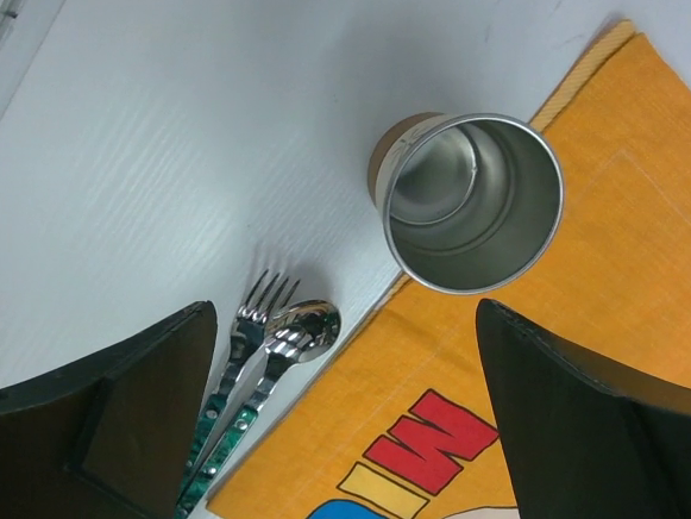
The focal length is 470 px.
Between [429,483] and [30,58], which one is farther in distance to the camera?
[429,483]

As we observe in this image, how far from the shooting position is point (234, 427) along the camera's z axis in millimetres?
308

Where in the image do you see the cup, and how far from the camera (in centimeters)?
[472,199], 25.8 centimeters

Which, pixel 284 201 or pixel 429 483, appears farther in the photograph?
pixel 429 483

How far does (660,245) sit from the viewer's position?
297 mm

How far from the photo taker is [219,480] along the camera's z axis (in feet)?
1.086

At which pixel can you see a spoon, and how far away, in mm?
(300, 330), 273 mm

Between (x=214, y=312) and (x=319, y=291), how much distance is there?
0.140 metres

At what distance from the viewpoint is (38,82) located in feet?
0.763

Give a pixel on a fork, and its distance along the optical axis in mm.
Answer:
(252,324), 289 mm

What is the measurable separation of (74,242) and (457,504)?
1.082 ft

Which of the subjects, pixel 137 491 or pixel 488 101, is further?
pixel 488 101

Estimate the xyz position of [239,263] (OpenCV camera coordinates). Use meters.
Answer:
(-0.063, 0.002, 0.277)

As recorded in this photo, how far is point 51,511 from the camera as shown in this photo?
0.232 feet

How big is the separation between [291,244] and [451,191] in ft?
0.319

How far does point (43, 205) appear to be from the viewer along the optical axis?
0.254 m

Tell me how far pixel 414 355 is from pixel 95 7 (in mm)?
265

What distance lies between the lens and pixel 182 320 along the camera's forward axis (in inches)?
4.88

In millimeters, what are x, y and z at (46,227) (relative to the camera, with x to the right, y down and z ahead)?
(-169, -18, 259)

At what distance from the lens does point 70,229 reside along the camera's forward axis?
0.854 feet
